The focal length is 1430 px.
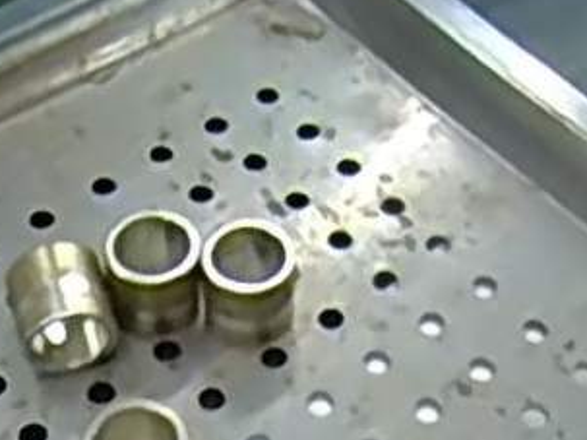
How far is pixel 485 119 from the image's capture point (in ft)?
1.177

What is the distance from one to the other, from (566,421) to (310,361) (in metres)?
0.057

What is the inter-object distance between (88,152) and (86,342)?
6.4 centimetres

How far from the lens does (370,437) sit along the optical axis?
0.303m

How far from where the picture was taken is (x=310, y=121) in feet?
1.192

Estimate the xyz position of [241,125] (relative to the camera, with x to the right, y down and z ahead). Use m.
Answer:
(-0.013, -0.024, 0.362)

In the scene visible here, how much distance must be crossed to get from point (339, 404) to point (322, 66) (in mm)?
105

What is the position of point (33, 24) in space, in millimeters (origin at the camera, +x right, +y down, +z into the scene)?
(-65, -49, 364)

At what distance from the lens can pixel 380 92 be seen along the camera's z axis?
373 millimetres

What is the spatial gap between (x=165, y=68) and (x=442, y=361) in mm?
113

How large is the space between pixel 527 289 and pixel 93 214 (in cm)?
10.4

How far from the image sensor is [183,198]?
1.141ft

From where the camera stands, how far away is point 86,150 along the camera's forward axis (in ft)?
1.164

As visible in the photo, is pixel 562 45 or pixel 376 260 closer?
pixel 376 260

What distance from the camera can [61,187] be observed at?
1.140 feet

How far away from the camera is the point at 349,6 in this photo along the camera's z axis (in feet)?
1.252

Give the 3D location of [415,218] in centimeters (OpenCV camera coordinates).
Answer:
(2.9, 0.0, 34.3)

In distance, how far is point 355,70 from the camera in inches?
14.83

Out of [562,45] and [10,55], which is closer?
[10,55]
